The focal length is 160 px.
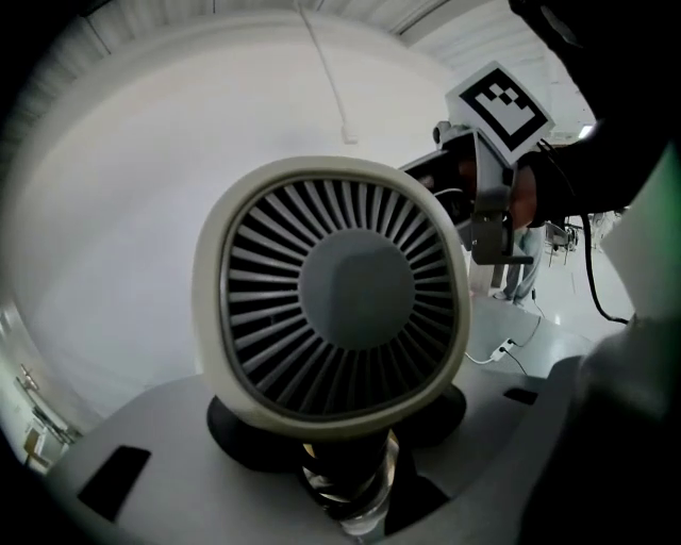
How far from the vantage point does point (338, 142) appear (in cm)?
63.9

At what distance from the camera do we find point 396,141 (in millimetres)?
762

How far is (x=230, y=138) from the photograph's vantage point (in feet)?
1.462

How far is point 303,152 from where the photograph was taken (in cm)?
58.8

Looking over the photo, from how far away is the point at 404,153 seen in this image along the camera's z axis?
0.808m

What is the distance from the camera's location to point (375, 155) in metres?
0.733

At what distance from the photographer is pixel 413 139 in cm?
80.8

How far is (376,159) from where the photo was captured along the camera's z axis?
0.741m

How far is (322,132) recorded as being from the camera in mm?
594
